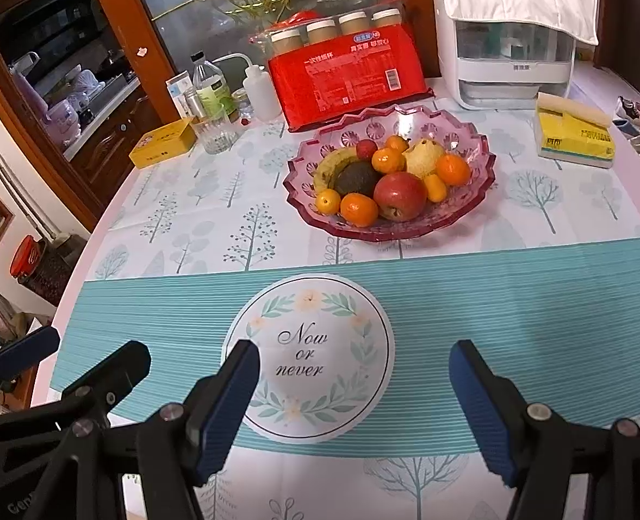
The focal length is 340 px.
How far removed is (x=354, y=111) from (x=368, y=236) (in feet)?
1.19

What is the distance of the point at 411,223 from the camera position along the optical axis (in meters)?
0.41

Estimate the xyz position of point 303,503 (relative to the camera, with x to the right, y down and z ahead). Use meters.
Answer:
(-0.023, 0.239, 0.263)

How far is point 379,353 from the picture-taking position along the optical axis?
337 mm

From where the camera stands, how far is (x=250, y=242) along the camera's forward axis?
48.3cm

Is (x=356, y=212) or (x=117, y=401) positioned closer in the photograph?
(x=117, y=401)

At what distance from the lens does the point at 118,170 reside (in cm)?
147.2

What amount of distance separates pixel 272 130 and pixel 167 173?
0.26 meters

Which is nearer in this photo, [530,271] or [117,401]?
[117,401]

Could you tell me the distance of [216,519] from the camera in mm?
266

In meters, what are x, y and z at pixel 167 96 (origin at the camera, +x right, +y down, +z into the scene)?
(-0.443, -0.453, 0.788)

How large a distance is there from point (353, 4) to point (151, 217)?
63.1 centimetres

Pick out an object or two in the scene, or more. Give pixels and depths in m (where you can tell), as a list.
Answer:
- red apple [399,195]: 0.379 m
- dark avocado [356,179]: 0.421 m
- yellow box [576,138]: 0.372 m
- pink glass bowl [467,187]
- red packet [348,87]: 0.560 m
- pale pear [424,157]: 0.401 m

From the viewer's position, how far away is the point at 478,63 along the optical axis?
44.3cm

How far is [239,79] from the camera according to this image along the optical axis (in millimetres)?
691

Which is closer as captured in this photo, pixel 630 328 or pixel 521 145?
pixel 630 328

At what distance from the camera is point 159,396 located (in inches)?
14.66

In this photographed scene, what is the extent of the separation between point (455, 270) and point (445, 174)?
0.12 meters
